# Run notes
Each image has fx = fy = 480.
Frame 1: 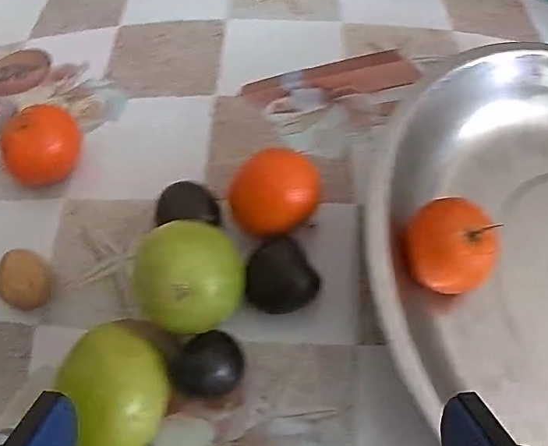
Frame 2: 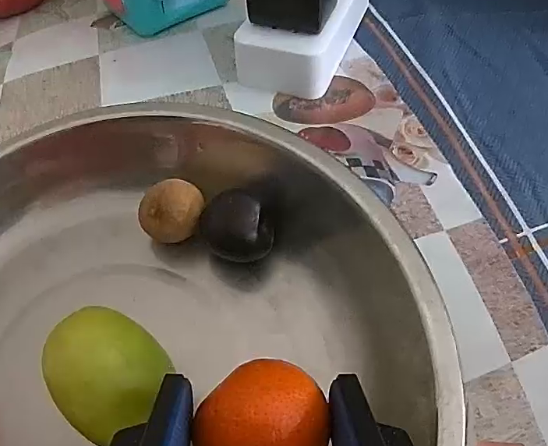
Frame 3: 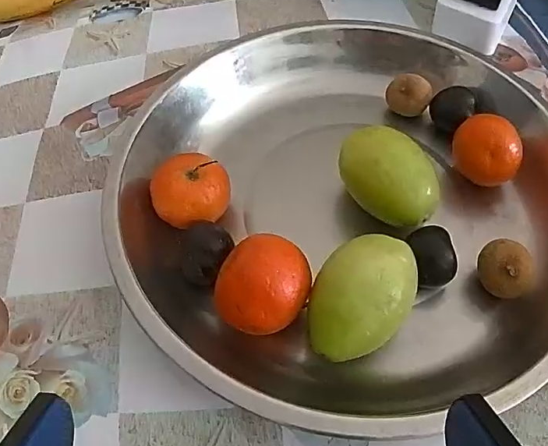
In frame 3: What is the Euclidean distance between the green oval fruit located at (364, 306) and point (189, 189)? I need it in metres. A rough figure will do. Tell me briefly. Straight line: 0.09 m.
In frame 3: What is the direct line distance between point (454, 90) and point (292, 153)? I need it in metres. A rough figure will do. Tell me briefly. That's roughly 0.10 m.
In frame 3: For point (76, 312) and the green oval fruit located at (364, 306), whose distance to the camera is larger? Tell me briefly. Point (76, 312) is more distant.
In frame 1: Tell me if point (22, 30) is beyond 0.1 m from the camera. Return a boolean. True
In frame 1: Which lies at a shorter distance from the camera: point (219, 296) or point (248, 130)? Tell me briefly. Point (219, 296) is the nearer one.
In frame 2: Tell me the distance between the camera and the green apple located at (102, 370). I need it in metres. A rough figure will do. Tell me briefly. 0.13 m, roughly.
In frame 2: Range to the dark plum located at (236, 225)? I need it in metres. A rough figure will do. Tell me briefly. Estimated at 0.17 m.
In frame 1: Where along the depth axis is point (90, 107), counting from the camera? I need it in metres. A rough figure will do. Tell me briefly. Approximately 0.24 m.
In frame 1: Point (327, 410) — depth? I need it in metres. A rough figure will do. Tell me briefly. Maybe 0.16 m.
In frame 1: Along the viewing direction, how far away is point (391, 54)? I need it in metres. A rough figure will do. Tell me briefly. Maybe 0.25 m.
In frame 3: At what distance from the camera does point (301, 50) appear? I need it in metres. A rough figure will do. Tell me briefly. Its depth is about 0.27 m.
